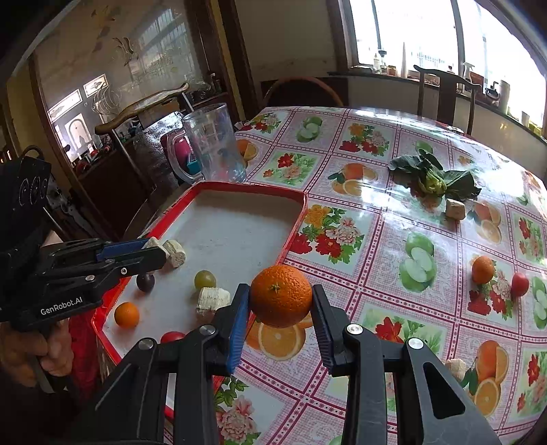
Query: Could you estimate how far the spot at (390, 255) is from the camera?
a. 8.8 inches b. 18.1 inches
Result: a
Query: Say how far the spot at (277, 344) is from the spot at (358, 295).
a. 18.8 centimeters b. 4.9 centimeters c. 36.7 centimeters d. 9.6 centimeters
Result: d
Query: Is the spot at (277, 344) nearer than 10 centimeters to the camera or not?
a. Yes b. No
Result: b
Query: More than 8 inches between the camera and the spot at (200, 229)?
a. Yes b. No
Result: a
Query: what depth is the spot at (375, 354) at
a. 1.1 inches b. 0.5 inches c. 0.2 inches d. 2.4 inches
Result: d
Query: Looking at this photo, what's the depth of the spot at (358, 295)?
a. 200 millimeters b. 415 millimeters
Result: a
